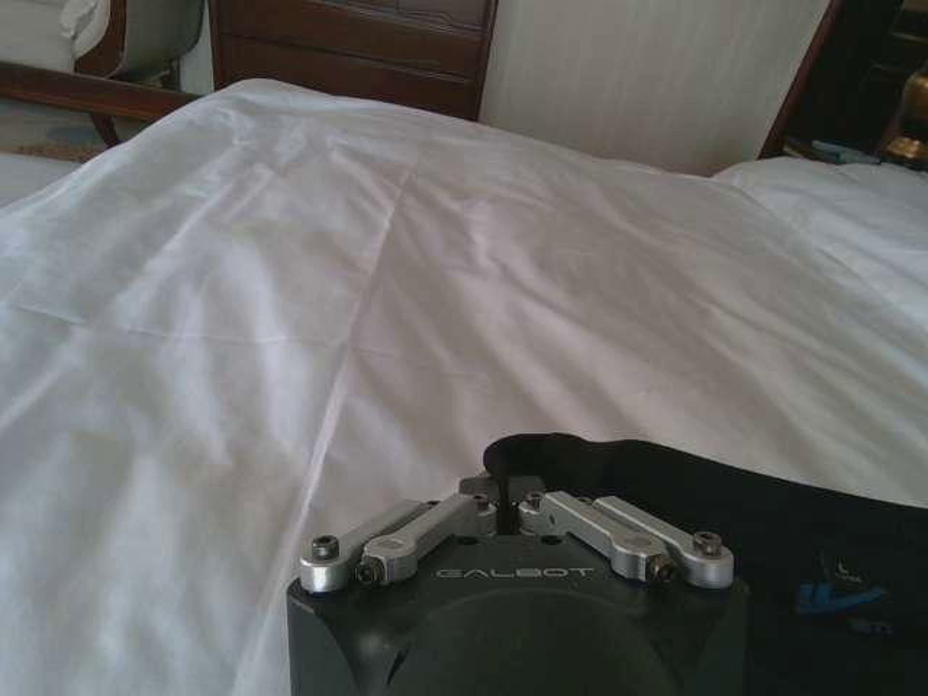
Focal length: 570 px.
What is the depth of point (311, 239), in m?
0.597
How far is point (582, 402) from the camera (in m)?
0.464
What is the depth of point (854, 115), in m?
2.665
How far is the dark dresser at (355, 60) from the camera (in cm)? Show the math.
Real size ≈ 112.3 cm
Edges: (213, 60), (486, 60)
Apparent size = 486 - 213 = 273 px
Depth = focal length · real size / apparent size = 570 · 112.3 / 273 = 234.5 cm
